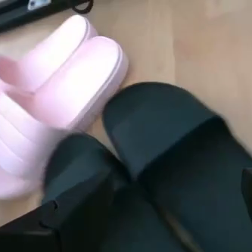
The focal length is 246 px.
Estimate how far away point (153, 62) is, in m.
0.32
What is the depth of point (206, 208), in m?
0.21
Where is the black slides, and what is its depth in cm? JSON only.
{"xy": [172, 144], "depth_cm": 19.2}
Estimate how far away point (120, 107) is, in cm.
26.0
